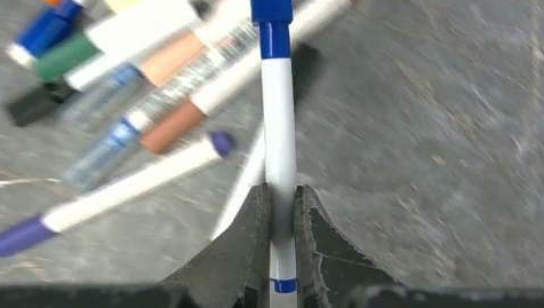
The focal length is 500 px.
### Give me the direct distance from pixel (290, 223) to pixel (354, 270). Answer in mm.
Roughly 27 mm.

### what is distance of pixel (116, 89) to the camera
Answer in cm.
It's roughly 23.6 cm from the lens.

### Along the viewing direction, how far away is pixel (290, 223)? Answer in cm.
It's about 10.9 cm away.

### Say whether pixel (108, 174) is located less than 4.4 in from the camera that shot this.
no

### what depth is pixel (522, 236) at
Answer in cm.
Somewhere near 22.4 cm.

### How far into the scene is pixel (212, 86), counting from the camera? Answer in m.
The camera is 0.228 m from pixel (212, 86).

